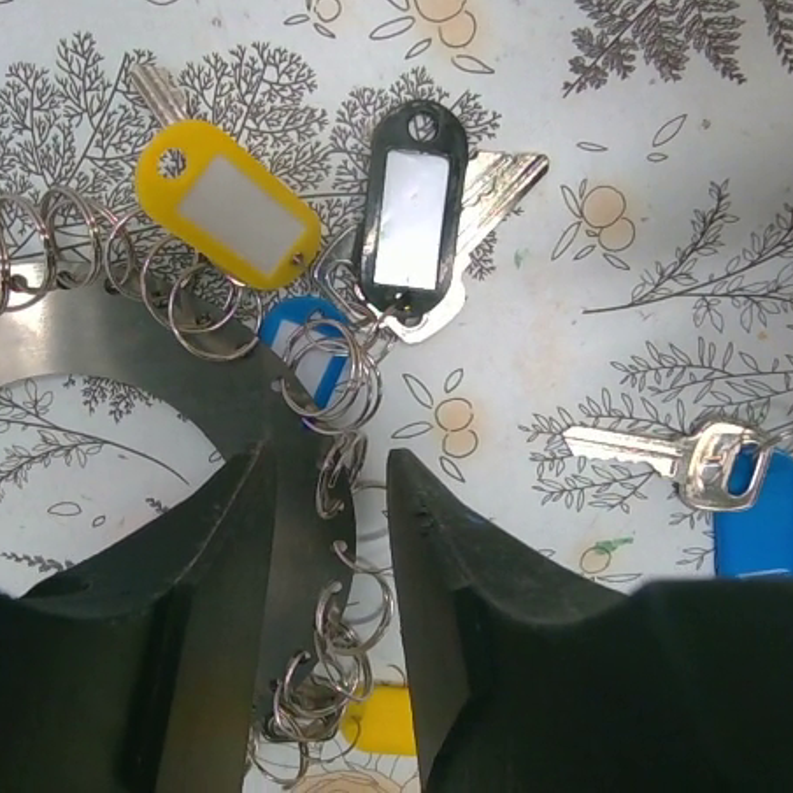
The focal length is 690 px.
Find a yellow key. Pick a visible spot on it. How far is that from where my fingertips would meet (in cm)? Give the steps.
Where the fingertips would meet: at (329, 461), depth: about 14.9 cm
Yellow key: at (227, 206), depth: about 14.0 cm
Ahead = object depth - fingertip depth = 14.0 - 14.9 = -0.9 cm
Right of the fingertips: about -2.1 cm
Down from the fingertips: about -5.3 cm
Straight-line distance = sqrt(ahead^2 + right^2 + down^2) = sqrt((-0.9)^2 + (-2.1)^2 + (-5.3)^2) = 5.8 cm
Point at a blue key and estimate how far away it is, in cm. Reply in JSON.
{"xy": [760, 542], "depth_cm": 18.1}
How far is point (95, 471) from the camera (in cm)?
17.7
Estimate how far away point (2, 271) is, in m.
0.162
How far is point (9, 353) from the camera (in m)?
0.168
